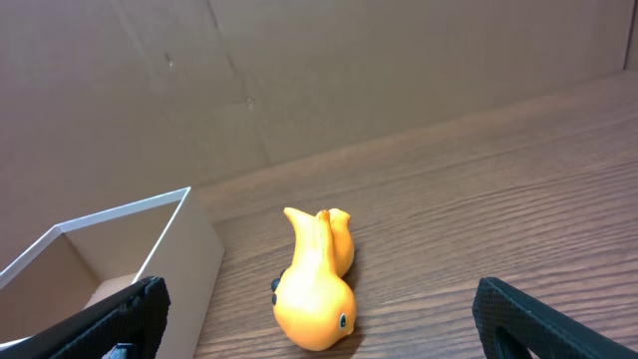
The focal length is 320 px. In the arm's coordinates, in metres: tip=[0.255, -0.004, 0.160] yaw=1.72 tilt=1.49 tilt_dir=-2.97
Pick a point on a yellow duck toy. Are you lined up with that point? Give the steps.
Yellow duck toy: at (316, 284)
Going straight down, the gripper lands: below the picture
Offset right in the picture ≈ -0.034 m
Offset up in the picture ≈ 0.117 m
Picture right, in the arm's axes = (cos(yaw), sin(yaw)) = (cos(1.72), sin(1.72)) = (-0.149, 0.989)
Picture up, in the arm's axes = (-sin(yaw), cos(yaw)) = (-0.989, -0.149)
Move = offset right * picture right + offset up * picture up = -0.034 * (-0.149, 0.989) + 0.117 * (-0.989, -0.149) = (-0.111, -0.051) m
Target = tip + move = (0.255, -0.004) + (-0.111, -0.051) = (0.144, -0.055) m
Distance to move = sqrt((-0.111)^2 + (-0.051)^2) = 0.122 m
Lined up (within 0.02 m)? 0.122 >= 0.02, so no
